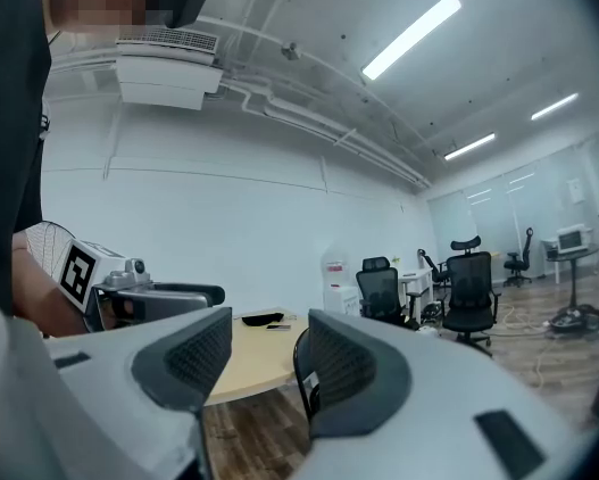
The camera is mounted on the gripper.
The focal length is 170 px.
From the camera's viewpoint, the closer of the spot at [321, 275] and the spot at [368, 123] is the spot at [321, 275].
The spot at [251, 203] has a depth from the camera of 173 cm.
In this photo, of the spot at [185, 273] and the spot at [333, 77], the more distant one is the spot at [333, 77].
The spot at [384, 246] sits 308 cm from the camera.
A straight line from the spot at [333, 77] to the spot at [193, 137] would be 212 cm long.
